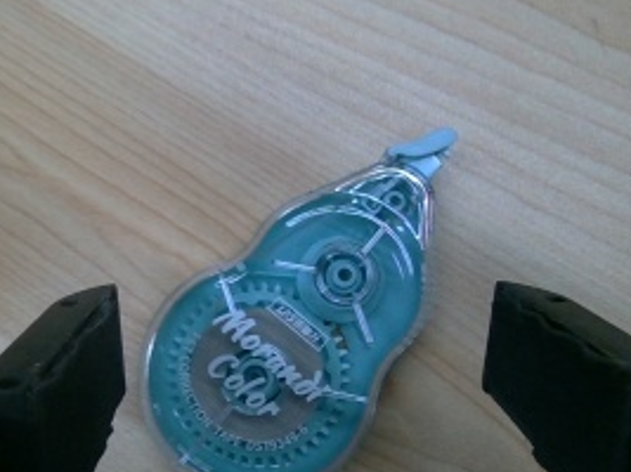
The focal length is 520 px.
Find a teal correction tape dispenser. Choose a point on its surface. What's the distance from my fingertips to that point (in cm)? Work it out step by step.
Where the fingertips would meet: at (299, 305), depth ~ 11.2 cm
Teal correction tape dispenser: at (282, 331), depth ~ 10.5 cm
Forward = object depth - fingertip depth = 10.5 - 11.2 = -0.7 cm
Right of the fingertips ~ -0.4 cm
Down from the fingertips ~ 0.5 cm
Total distance = sqrt(forward**2 + right**2 + down**2) = sqrt((-0.7)**2 + (-0.4)**2 + 0.5**2) = 0.9 cm
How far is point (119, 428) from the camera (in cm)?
12.0
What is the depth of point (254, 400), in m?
0.10
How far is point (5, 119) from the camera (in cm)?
12.9
